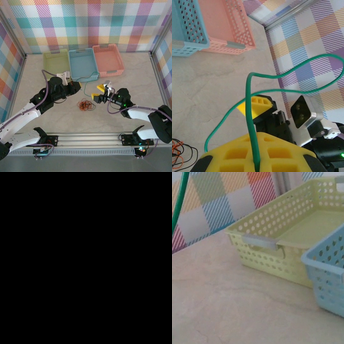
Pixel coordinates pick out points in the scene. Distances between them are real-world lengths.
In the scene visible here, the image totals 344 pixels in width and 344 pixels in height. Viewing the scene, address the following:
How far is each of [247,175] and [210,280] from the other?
0.429 m

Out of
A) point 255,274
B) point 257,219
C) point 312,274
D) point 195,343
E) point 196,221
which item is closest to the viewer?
point 312,274

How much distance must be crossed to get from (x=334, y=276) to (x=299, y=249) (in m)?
0.082

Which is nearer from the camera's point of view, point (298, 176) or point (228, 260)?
point (228, 260)

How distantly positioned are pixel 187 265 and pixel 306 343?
36.3 centimetres

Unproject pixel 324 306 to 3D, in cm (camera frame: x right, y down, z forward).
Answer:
(8.7, 6.5, 33.9)

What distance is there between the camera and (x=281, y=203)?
56.5cm

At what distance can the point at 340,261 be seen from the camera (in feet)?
1.219

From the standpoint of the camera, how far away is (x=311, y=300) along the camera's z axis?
369mm

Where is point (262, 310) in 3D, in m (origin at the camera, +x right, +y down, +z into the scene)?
(0.007, 0.080, 0.373)

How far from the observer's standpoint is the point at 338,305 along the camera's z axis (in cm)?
31.5

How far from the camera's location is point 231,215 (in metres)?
0.797

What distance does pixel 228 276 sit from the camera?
18.99 inches

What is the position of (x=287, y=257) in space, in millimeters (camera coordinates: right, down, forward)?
(44, 0, 386)

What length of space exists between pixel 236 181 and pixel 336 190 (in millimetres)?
315

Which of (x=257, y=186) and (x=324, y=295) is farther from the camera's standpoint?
(x=257, y=186)

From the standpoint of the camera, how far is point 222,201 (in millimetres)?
766

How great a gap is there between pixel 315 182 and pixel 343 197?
77mm

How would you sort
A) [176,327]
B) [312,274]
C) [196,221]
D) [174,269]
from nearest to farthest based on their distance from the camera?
[312,274] → [176,327] → [174,269] → [196,221]

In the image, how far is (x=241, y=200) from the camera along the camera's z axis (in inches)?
31.54

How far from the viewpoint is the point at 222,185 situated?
0.751 metres

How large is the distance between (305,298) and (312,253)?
8.4cm

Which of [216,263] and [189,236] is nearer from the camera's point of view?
[216,263]
